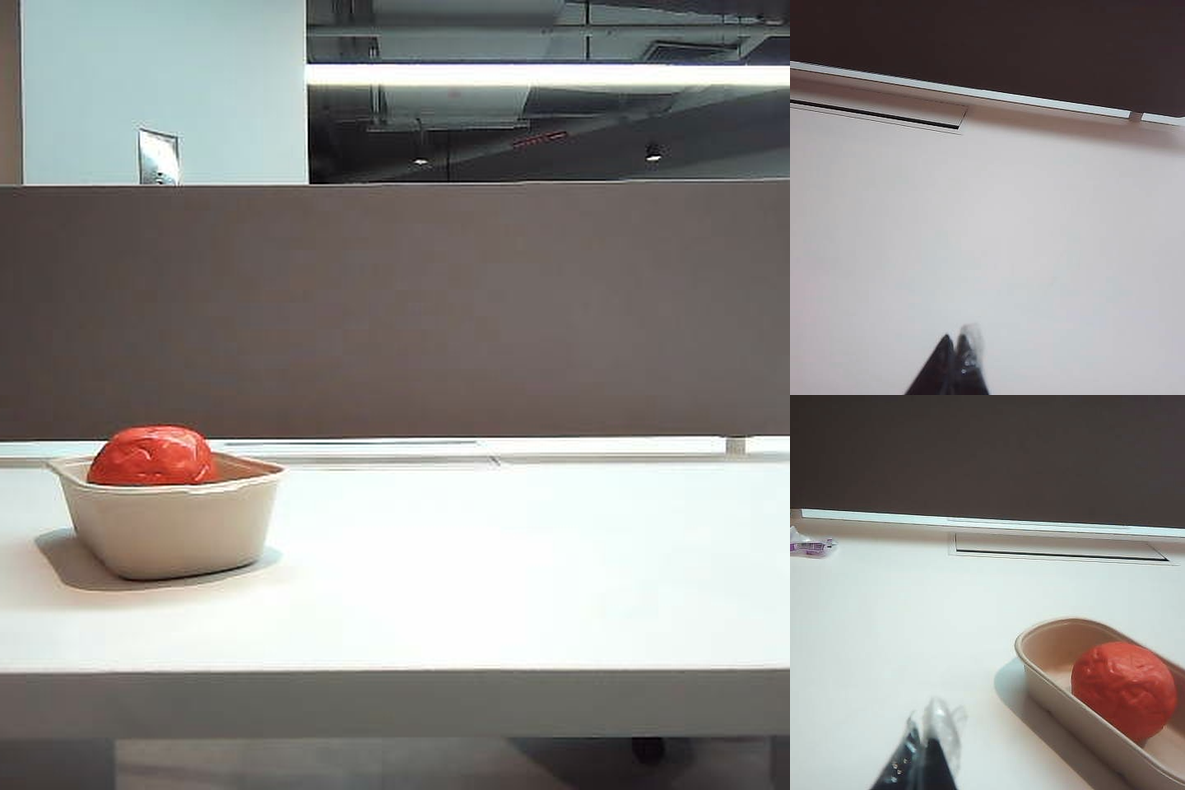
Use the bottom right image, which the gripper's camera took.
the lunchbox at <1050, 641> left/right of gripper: Right
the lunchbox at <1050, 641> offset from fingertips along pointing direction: 23.1 cm
